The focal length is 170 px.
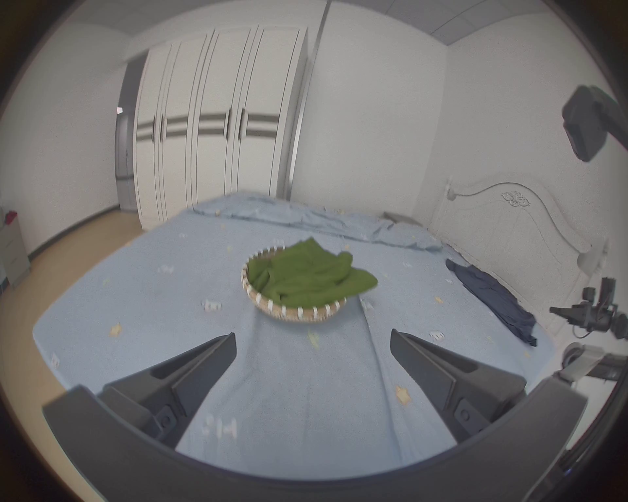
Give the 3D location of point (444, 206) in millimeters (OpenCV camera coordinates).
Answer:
(1241, -431, 1329)

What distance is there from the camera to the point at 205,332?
0.942 feet

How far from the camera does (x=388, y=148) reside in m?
1.61

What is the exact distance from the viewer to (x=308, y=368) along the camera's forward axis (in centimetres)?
27.3

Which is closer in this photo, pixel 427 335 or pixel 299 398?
pixel 299 398

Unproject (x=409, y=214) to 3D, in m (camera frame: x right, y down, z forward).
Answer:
(1.222, -0.472, 1.957)

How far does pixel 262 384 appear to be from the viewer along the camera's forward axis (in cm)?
23.1

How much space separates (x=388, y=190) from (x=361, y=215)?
1003mm

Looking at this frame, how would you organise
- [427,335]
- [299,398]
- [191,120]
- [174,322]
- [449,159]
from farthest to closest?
[449,159]
[191,120]
[427,335]
[174,322]
[299,398]

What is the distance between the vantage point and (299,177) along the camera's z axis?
1.76 meters

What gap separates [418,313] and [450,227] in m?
1.26

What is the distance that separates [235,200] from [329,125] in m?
1.30

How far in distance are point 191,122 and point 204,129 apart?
16.1 cm

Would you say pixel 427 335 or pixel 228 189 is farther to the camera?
pixel 228 189

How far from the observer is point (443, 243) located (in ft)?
3.98

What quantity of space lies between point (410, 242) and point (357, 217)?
37.7 centimetres

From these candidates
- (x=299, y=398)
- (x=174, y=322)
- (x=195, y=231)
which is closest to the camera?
(x=299, y=398)

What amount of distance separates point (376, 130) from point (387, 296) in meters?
1.83

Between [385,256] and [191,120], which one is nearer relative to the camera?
[385,256]

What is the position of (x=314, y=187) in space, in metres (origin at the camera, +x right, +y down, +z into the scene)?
(0.010, -0.718, 1.816)

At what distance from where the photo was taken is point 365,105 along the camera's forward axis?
55.08 inches

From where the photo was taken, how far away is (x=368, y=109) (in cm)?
142.0

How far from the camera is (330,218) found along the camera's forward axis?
0.96m
